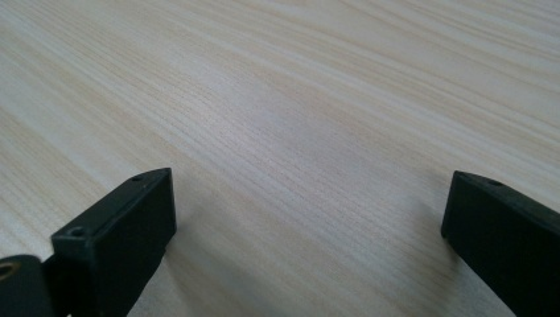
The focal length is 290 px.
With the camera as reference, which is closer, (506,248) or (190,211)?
(506,248)

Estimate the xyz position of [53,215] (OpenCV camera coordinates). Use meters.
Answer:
(-0.082, 0.021, 0.103)

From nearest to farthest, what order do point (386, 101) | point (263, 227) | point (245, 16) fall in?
point (263, 227) → point (386, 101) → point (245, 16)

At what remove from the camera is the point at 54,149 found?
116 millimetres

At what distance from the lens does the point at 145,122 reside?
121 mm

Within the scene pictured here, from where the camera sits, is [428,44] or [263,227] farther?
[428,44]

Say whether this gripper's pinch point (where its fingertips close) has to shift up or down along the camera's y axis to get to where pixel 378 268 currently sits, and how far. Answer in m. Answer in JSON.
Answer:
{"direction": "down", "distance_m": 0.030}

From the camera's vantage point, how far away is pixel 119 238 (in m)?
0.056

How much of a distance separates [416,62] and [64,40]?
175 mm

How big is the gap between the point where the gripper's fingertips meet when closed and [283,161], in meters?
0.009

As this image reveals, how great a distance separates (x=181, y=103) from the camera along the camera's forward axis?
4.93 inches

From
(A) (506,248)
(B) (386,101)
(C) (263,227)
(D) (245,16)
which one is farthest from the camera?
(D) (245,16)

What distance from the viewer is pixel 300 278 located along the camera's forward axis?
3.67 inches

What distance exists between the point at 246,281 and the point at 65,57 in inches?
5.42

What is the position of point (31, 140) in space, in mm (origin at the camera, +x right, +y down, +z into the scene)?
(-103, -7, 118)

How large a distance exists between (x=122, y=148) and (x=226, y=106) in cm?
4.6

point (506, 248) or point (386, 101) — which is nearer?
point (506, 248)

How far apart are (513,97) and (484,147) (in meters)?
0.032

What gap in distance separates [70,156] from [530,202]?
5.88 inches

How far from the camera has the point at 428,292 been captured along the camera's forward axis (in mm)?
91

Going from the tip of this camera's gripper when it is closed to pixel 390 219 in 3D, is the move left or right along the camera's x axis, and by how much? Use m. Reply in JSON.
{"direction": "right", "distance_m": 0.030}

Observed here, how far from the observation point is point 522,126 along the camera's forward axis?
0.387 feet

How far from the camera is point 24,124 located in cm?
12.1

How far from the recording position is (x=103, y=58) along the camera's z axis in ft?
0.453

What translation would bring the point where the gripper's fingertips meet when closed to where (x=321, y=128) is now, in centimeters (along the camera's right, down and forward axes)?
(0.8, -1.9, 0.6)

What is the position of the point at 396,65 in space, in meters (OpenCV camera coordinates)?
(0.055, -0.043, 0.134)

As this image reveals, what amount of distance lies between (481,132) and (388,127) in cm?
3.8
